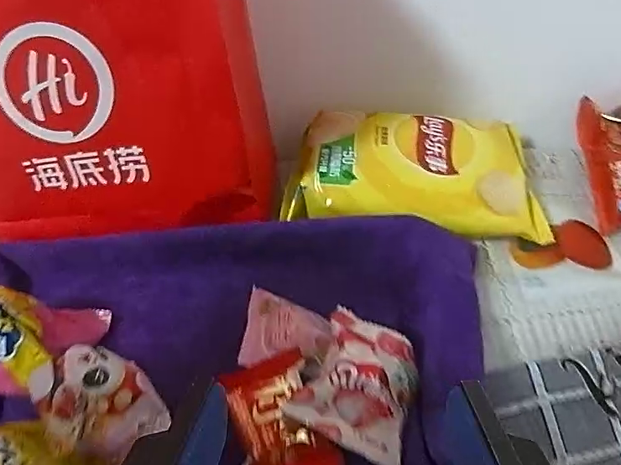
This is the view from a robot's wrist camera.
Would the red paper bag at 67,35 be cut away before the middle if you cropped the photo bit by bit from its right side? no
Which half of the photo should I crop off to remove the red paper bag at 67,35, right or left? left
